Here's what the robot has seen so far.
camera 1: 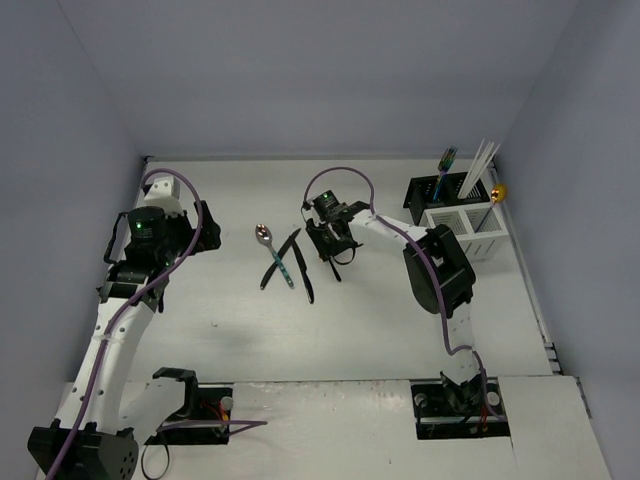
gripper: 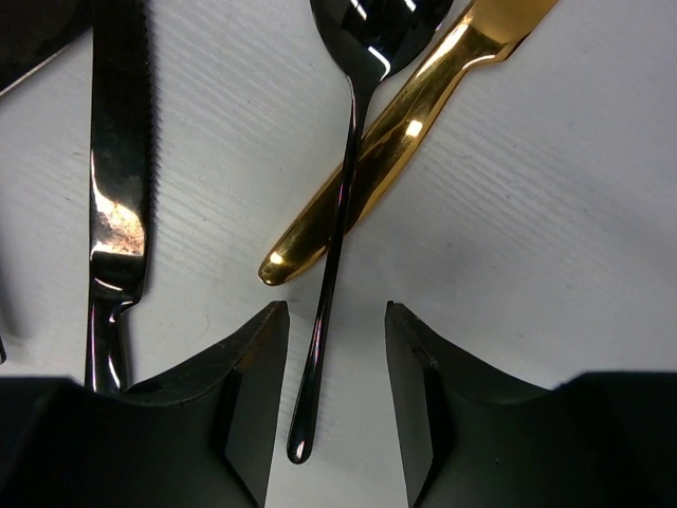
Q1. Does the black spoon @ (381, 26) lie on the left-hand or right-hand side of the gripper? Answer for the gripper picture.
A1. right

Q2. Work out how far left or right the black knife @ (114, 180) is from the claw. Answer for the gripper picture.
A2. 0.072 meters left

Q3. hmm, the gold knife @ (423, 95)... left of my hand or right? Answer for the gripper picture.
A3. right

